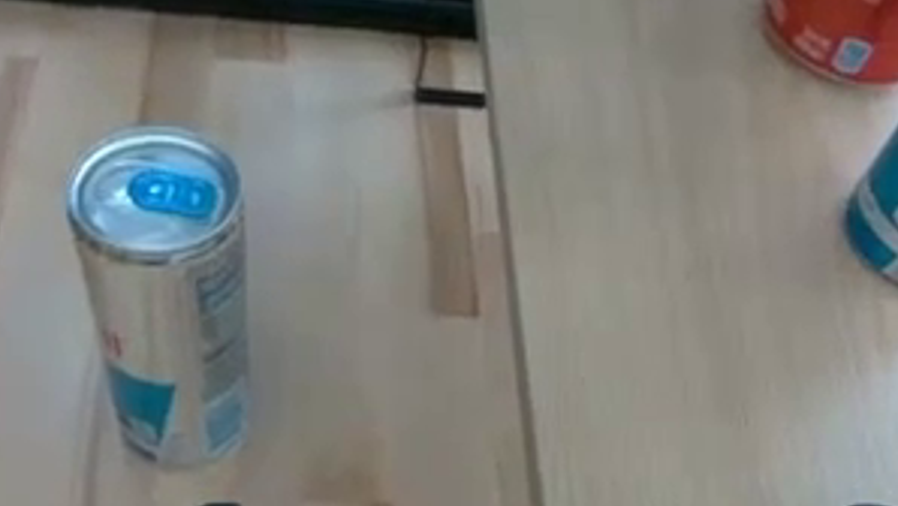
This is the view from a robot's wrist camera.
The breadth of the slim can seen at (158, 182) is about 4.7cm.
